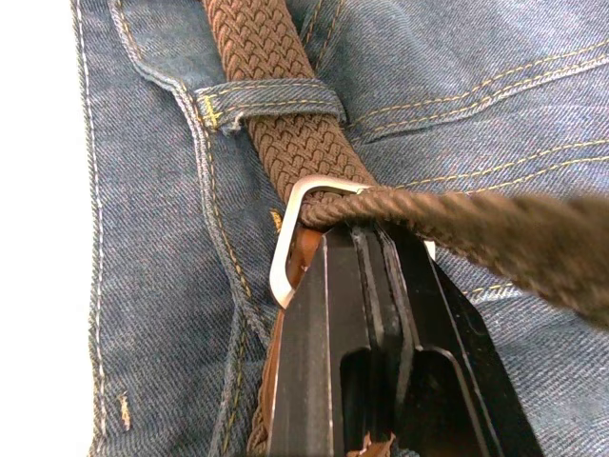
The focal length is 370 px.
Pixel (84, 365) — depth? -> Roughly 0.10m.
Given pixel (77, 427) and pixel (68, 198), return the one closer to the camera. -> Pixel (77, 427).
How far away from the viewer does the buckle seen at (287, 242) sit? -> Roughly 0.09m.
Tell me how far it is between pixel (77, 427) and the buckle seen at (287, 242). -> Roughly 0.07m.
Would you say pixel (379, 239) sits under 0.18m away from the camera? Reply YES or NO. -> YES.
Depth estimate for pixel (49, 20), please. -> Roughly 0.15m.
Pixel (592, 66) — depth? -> Roughly 0.14m.
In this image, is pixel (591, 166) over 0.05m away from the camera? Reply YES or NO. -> YES.
